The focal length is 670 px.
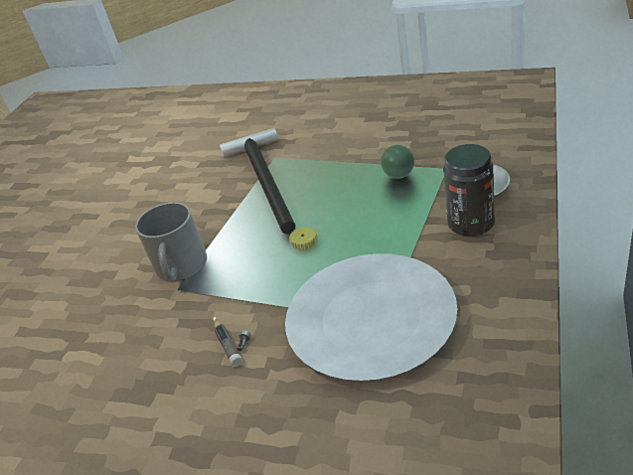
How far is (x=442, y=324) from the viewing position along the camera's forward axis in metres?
0.848

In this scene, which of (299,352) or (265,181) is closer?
(299,352)

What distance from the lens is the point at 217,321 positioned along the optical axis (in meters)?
0.936

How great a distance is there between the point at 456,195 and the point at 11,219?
838 mm

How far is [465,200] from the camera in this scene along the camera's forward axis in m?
0.942

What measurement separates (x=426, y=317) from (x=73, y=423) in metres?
0.472

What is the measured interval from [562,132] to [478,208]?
4.981 ft

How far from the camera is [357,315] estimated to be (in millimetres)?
900

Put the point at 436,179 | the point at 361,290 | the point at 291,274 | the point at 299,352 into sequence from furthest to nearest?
the point at 436,179 → the point at 291,274 → the point at 361,290 → the point at 299,352

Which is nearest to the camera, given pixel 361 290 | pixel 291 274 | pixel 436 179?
pixel 361 290

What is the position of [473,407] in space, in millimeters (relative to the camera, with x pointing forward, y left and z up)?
(762, -180, -196)

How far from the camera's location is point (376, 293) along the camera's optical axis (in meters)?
0.925

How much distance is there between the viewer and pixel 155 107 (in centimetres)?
153.1

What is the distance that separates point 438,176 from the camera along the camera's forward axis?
1.118 meters

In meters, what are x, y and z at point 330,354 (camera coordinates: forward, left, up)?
(0.848, -0.018, -0.148)

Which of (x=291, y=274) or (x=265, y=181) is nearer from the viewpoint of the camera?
(x=291, y=274)

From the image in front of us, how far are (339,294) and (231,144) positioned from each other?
47.0 centimetres

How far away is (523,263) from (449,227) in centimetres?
12.8

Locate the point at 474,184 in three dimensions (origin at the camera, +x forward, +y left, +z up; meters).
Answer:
(0.923, -0.219, 0.074)

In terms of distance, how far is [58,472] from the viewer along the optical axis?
2.639ft

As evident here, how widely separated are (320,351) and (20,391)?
0.418m

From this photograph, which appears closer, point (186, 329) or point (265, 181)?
point (186, 329)

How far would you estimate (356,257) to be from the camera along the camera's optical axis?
97.6cm
